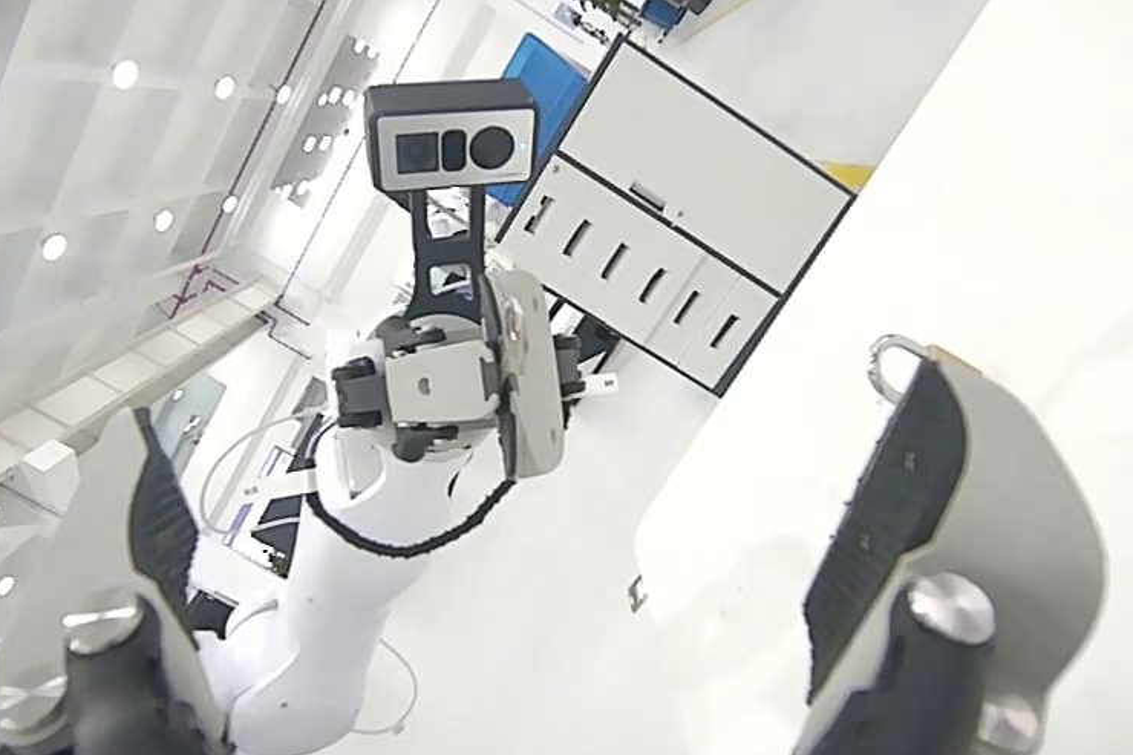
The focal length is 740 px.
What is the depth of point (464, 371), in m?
0.212
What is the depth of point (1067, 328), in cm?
34.4
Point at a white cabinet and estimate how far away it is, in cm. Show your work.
Position in the image: (669, 236)
Edges: (607, 324), (737, 113)
Size in the image = √((737 - 607)² + (324 - 113)²) = 248 px
Physical size ≈ 84.0 cm
Depth = focal length · physical size / size in the image = 740 · 84.0 / 248 = 250.6 cm
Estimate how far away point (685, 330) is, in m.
2.666
